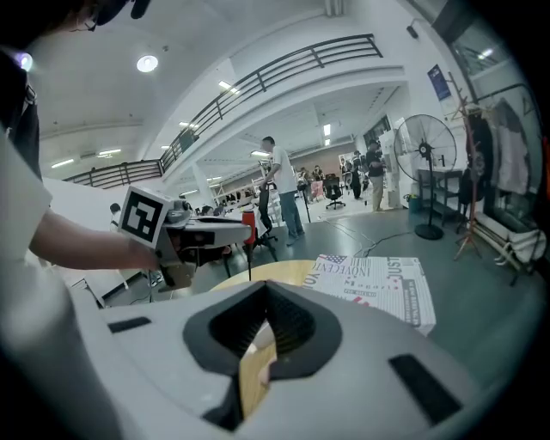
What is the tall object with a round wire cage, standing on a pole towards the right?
It is a pedestal fan.
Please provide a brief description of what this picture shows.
The picture is a fisheye view from a gripper, showing a person's arm beside a device bearing a black-and-white marker, with a printed box nearby and several people in a large indoor workspace behind.
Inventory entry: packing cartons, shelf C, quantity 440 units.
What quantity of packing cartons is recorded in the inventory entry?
440 units
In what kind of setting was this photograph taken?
It was taken in a spacious indoor workspace with a railed upper level.
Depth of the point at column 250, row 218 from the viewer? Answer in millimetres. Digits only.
209
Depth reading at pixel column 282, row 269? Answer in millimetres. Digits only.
470
